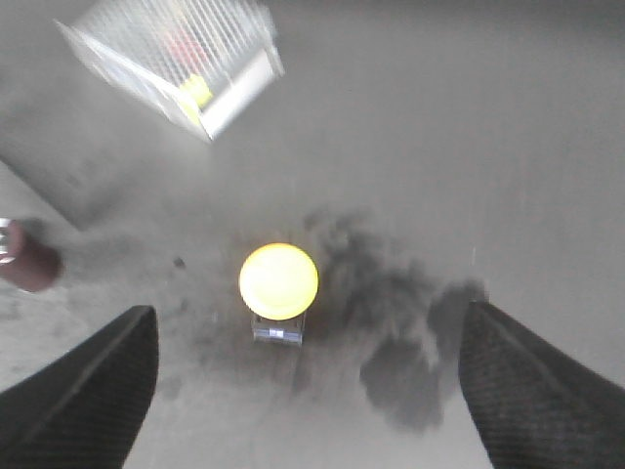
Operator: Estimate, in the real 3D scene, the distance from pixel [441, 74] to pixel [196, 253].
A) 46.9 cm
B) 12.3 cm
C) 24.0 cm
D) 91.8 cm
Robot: C
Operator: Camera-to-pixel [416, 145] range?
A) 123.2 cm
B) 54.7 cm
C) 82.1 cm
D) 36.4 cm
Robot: D
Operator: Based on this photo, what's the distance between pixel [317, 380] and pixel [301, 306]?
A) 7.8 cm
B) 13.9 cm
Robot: A
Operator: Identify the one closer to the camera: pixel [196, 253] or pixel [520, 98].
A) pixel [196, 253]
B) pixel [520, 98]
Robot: A
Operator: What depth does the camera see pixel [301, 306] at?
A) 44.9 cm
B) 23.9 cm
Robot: B
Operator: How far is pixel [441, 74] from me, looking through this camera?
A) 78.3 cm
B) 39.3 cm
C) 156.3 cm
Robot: B
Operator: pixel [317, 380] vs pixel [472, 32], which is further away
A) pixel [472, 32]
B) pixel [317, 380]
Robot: A
